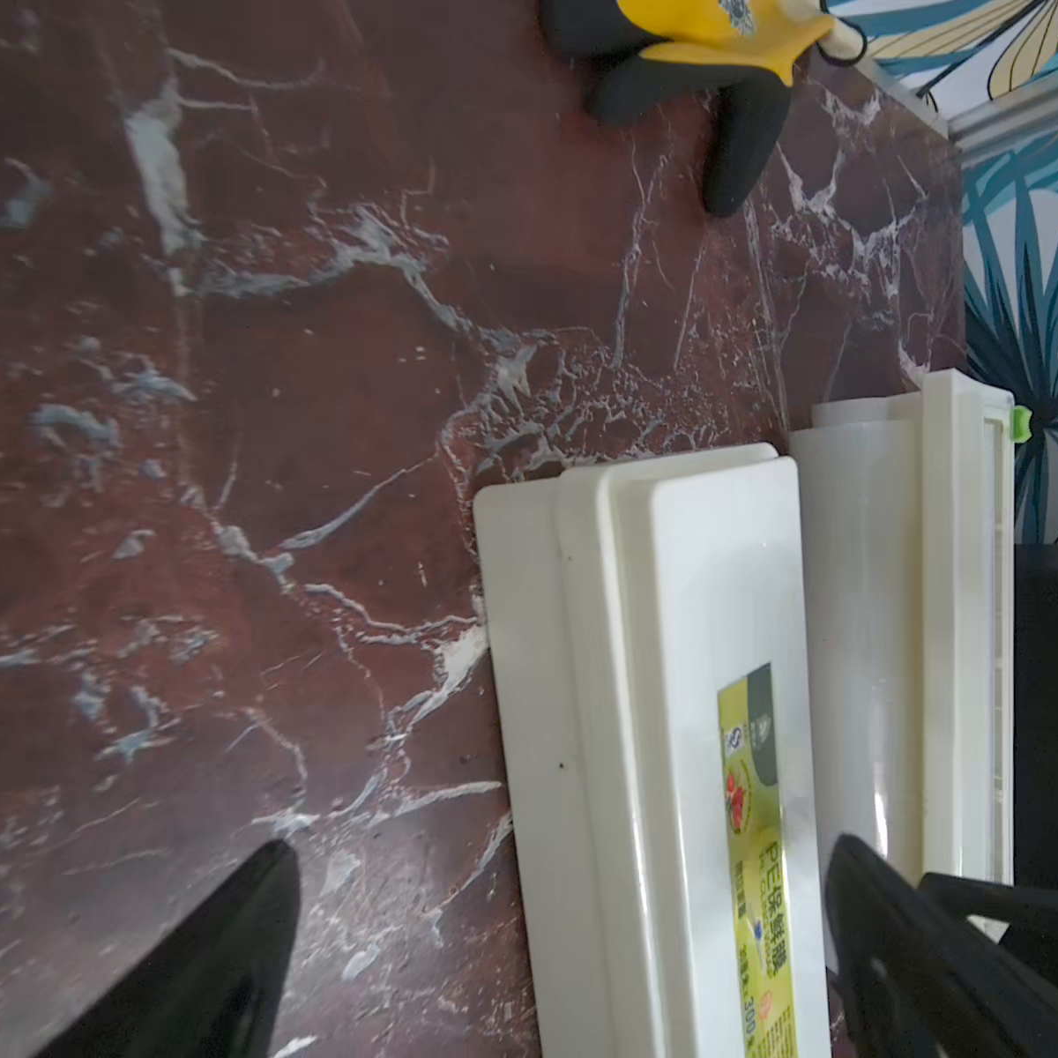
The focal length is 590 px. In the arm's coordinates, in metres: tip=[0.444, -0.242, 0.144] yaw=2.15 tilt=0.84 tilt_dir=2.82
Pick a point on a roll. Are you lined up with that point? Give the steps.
Roll: at (860, 623)
Where the gripper would land if lowered straight down: (306, 703)
Error right in the image ≈ 0.280 m
Error up in the image ≈ 0.004 m
Image right, in the arm's axes = (cos(yaw), sin(yaw)) = (cos(2.15), sin(2.15)) = (-0.547, 0.837)
Image up, in the arm's axes = (-sin(yaw), cos(yaw)) = (-0.837, -0.547)
Move = error right × image right + error up × image up = 0.280 × (-0.547, 0.837) + 0.004 × (-0.837, -0.547) = (-0.157, 0.232) m
Target = tip + move = (0.444, -0.242) + (-0.157, 0.232) = (0.287, -0.010) m
Distance to move = √((-0.157)² + 0.232²) = 0.280 m
Lined up (within 0.02 m)? 0.280 ≥ 0.02, so no
